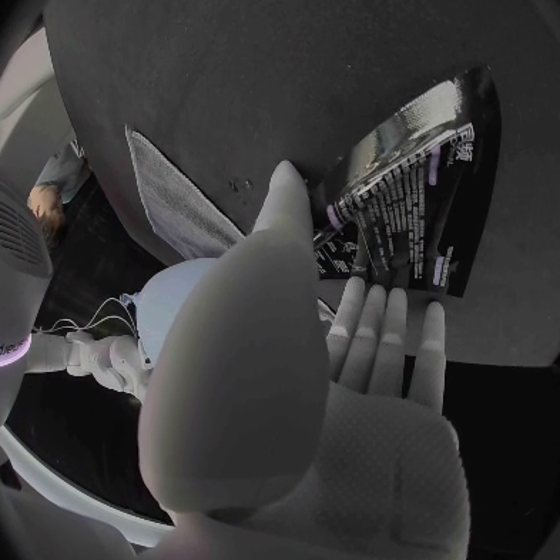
As far as I can tell, the spot at (297, 121) is 8.9 cm from the camera.
Of the spot at (265, 134) and the spot at (211, 185), the more remote from the camera is the spot at (211, 185).
Of the spot at (158, 141) and the spot at (154, 116), the more distant from the viewpoint is the spot at (158, 141).
The z-distance from the camera to the spot at (140, 117) is 12.3 cm.
